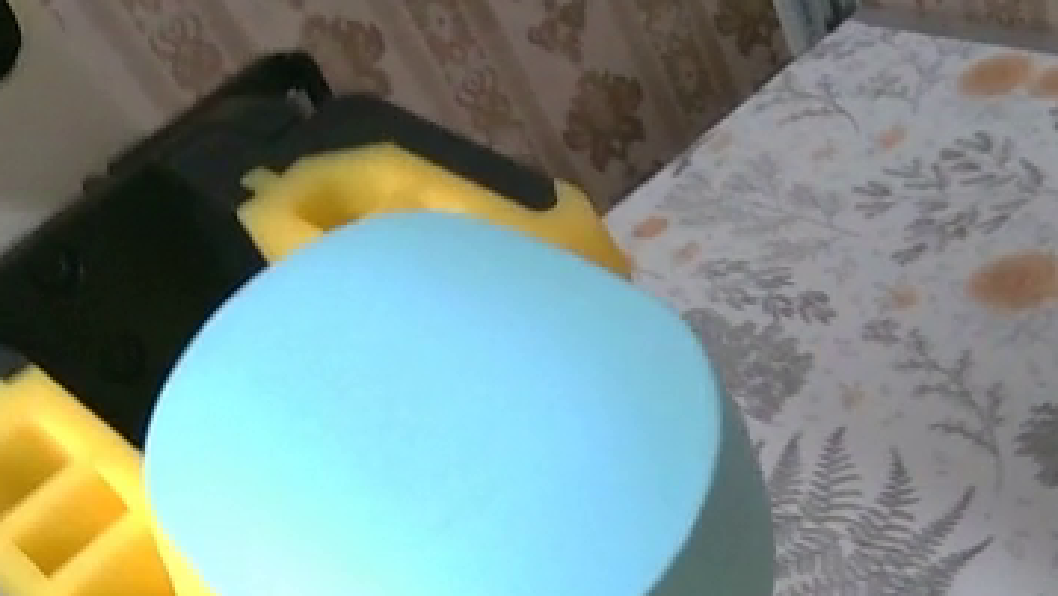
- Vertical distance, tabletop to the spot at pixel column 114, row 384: 0.322 meters
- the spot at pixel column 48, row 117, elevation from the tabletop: 0.351 meters
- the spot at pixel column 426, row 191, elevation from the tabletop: 0.327 meters
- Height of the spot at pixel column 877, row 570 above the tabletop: 0.000 meters
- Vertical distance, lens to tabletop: 0.385 meters
